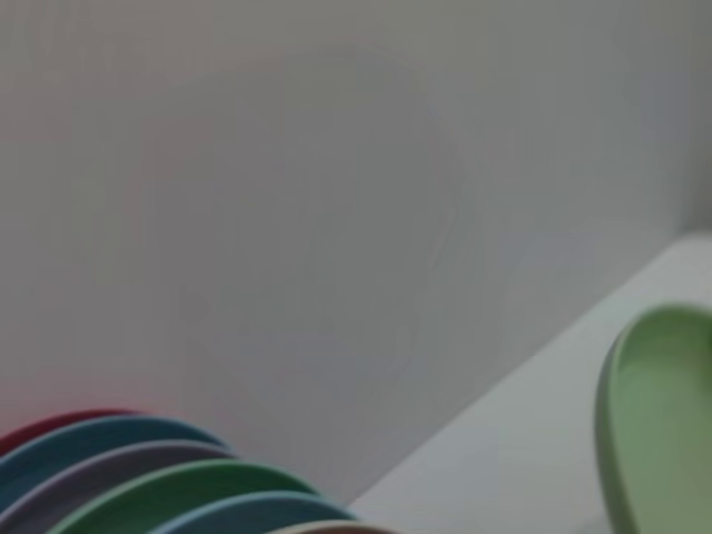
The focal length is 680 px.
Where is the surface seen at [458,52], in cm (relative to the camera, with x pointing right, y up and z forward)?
(8.3, 16.3, 51.2)

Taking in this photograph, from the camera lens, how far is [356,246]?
0.48 metres

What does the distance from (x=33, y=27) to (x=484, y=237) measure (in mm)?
381

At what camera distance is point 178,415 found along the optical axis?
39.7cm

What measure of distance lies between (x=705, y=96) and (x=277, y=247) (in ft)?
2.01

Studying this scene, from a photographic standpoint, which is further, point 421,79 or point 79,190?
point 421,79

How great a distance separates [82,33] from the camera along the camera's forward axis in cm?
32.4

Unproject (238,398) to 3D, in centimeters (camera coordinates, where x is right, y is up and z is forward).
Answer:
(-6.9, -8.1, 42.6)

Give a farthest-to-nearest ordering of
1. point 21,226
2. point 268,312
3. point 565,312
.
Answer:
point 565,312 > point 268,312 > point 21,226

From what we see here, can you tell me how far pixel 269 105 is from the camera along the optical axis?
0.41 m

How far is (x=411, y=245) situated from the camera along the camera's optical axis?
517 mm

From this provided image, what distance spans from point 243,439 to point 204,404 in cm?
4.3

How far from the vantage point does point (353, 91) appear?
455mm

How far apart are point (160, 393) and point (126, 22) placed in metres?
0.20

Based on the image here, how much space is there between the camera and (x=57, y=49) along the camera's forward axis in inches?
12.49

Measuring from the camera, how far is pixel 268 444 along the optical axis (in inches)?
17.61

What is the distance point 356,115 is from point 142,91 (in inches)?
6.20

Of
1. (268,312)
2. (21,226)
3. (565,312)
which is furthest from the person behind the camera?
(565,312)

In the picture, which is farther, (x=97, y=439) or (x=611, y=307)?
(x=611, y=307)

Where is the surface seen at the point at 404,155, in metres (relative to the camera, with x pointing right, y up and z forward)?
(0.041, 0.084, 0.497)

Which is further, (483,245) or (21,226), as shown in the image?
(483,245)

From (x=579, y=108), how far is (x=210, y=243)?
0.40 meters

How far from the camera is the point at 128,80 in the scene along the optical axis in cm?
34.3
